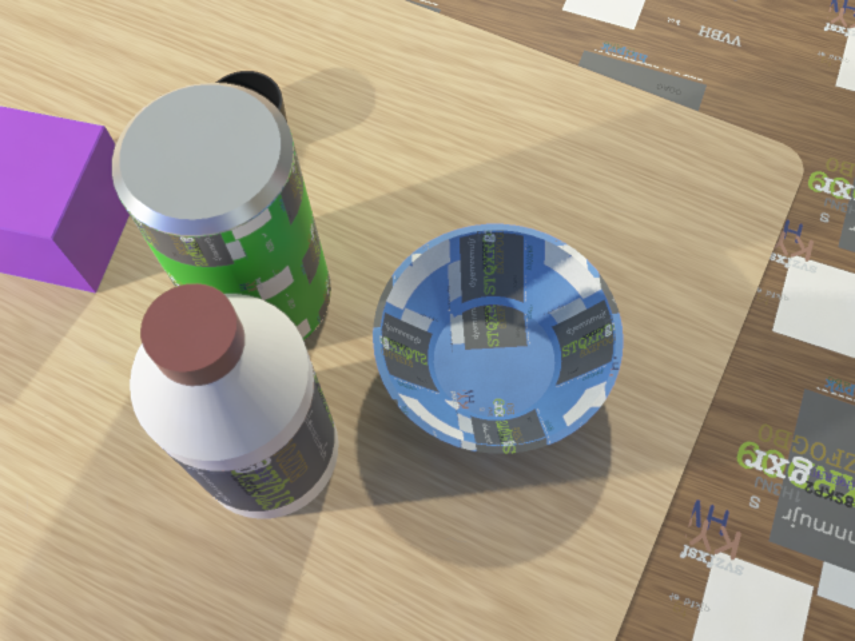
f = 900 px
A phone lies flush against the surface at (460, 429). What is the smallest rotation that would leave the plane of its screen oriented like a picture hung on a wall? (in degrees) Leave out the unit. 35
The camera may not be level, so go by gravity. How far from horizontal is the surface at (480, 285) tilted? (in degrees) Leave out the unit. 53
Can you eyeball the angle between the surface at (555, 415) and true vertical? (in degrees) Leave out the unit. 36
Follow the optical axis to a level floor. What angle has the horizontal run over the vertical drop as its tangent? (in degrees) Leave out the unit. 24
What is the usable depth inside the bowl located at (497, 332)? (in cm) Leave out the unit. 3.2
